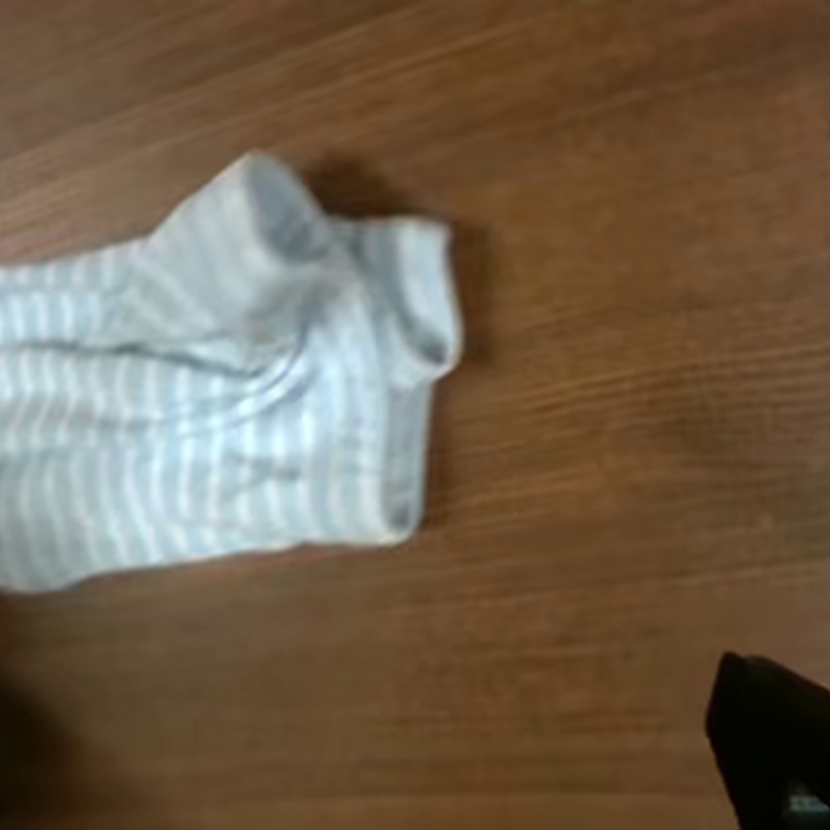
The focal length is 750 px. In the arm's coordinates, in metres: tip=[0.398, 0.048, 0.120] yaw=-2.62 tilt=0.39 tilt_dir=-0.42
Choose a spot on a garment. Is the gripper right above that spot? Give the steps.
Garment: at (132, 404)
Spot straight below the gripper: (477, 482)
Offset right in the image ~ -0.108 m
Offset up in the image ~ 0.021 m
Image right, in the arm's axes = (cos(yaw), sin(yaw)) = (cos(-2.62), sin(-2.62)) = (-0.867, -0.498)
Image up, in the arm's axes = (-sin(yaw), cos(yaw)) = (0.498, -0.867)
Move = offset right * image right + offset up * image up = -0.108 * (-0.867, -0.498) + 0.021 * (0.498, -0.867) = (0.104, 0.036) m
New position = tip + move = (0.398, 0.048) + (0.104, 0.036) = (0.502, 0.084) m
Length of the move = sqrt(0.104**2 + 0.036**2) = 0.110 m
Lined up (within 0.02 m)? 0.110 >= 0.02, so no
